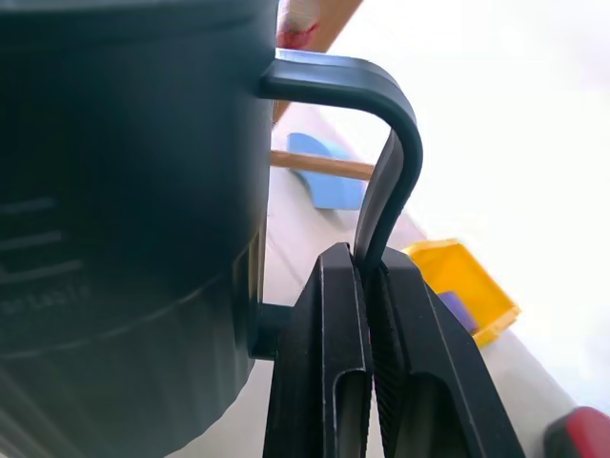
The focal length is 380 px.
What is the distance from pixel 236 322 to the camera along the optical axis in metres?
0.09

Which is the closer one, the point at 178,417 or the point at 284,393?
the point at 284,393

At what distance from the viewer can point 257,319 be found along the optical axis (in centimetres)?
10.2

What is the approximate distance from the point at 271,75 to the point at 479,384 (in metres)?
0.06

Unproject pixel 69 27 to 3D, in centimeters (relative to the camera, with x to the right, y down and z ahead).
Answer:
(-2.9, -2.5, 4.6)

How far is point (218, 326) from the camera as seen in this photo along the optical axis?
0.275 feet

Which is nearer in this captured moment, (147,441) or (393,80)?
(393,80)

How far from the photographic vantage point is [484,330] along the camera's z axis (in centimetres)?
40.8

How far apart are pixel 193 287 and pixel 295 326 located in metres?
0.02

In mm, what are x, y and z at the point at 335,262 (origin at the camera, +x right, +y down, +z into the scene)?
(8, 7, 79)

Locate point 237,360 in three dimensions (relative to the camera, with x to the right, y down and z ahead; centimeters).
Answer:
(-1.6, 3.5, 9.9)

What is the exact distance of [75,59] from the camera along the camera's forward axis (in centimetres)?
4.9

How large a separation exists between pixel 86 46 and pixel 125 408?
0.07 m

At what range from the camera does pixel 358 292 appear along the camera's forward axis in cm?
7.1

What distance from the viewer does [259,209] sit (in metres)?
0.08

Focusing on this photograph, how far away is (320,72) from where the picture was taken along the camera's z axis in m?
0.06

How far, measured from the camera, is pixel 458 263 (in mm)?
453

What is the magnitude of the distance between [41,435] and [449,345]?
0.09 meters

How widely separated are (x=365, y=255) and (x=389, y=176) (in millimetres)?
17
